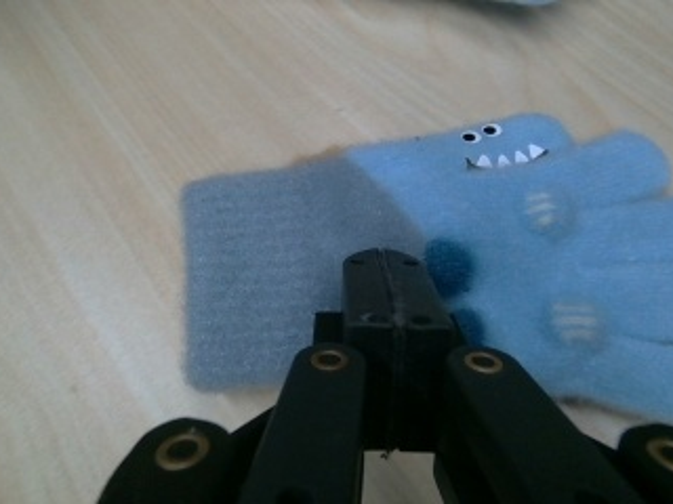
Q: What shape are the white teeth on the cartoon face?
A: The teeth are pointed triangles.
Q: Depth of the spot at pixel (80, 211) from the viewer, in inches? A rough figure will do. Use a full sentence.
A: The estimated depth of the spot at pixel (80, 211) from the camera is 5in.
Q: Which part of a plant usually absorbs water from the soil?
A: The roots
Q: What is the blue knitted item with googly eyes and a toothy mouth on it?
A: A glove
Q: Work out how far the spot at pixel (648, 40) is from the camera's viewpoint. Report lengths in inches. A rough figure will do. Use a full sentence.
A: The photo places the spot at pixel (648, 40) at a depth of 6in.
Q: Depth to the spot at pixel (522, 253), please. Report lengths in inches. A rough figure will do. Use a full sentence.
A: The spot at pixel (522, 253) sits 5in from the camera.
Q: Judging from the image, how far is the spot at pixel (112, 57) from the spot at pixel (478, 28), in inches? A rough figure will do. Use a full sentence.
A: The actual distance between the spot at pixel (112, 57) and the spot at pixel (478, 28) is close to 5in.
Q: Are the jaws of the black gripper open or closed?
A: Closed
